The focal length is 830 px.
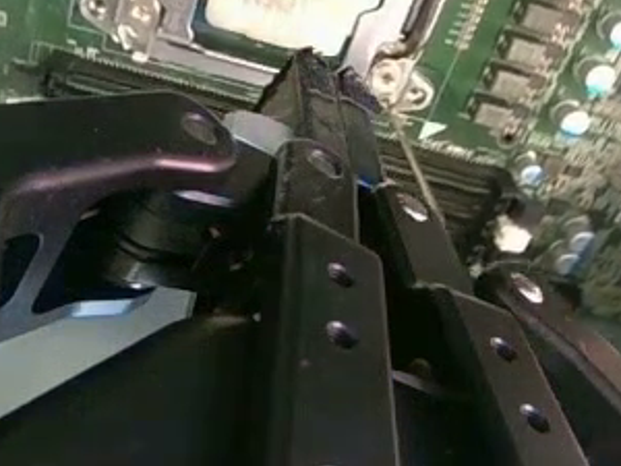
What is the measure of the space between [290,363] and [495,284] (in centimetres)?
5.1

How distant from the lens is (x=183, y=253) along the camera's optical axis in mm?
111

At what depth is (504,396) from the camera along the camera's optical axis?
8.7cm

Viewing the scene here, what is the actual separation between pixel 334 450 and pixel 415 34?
0.567 feet

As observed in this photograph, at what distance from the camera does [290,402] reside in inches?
2.81

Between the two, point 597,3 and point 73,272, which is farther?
point 597,3

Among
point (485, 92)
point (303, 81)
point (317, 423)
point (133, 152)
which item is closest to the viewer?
point (317, 423)

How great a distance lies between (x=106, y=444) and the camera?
6.7cm

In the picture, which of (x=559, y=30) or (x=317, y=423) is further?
(x=559, y=30)

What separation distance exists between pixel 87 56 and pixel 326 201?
139 millimetres

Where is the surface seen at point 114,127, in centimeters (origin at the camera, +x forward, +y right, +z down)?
(10.0, -2.4, -1.3)

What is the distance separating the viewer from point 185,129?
10.8 cm

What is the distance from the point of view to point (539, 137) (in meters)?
0.249

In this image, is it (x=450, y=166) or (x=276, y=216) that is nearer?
(x=276, y=216)

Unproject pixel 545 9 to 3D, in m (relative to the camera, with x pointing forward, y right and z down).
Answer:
(0.217, 0.062, -0.059)

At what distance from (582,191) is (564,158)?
0.58 inches

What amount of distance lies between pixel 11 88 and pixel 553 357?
17.8 centimetres

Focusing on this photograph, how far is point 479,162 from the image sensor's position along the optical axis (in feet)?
0.828

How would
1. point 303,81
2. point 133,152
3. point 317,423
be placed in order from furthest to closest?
point 303,81 > point 133,152 > point 317,423

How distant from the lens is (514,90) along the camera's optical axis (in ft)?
0.761

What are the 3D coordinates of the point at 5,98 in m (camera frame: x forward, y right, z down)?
(0.232, -0.089, -0.039)

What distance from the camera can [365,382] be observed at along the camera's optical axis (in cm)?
7.9
